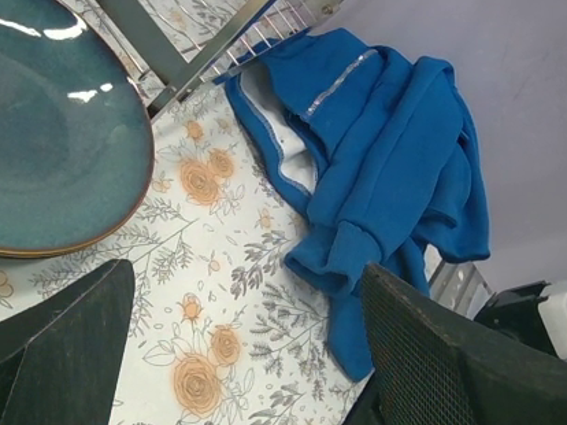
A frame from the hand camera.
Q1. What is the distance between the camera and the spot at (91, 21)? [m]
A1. 0.448m

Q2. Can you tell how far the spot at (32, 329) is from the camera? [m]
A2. 0.091m

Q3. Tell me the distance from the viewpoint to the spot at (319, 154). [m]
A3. 0.556m

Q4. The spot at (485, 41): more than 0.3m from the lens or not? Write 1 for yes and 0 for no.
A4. 1

